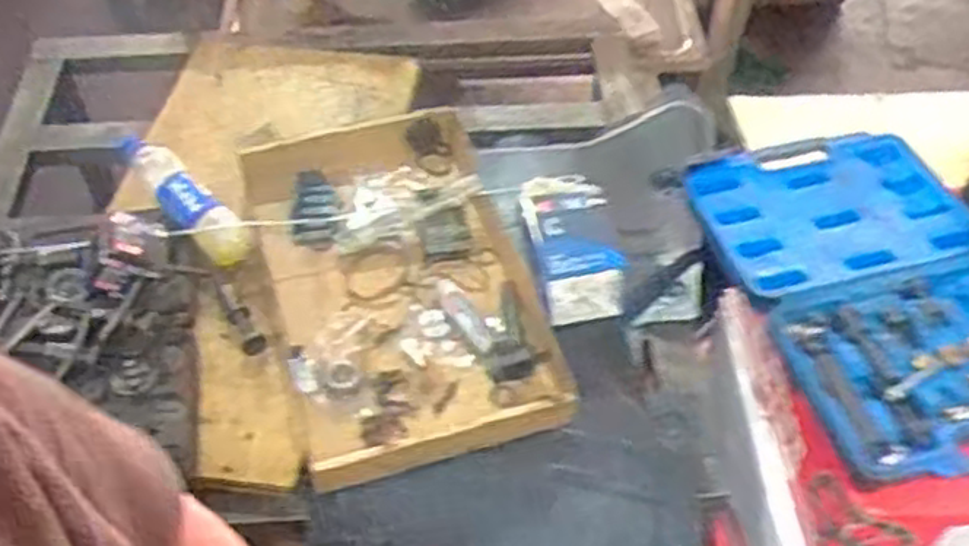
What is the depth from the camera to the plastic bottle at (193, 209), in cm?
135.6
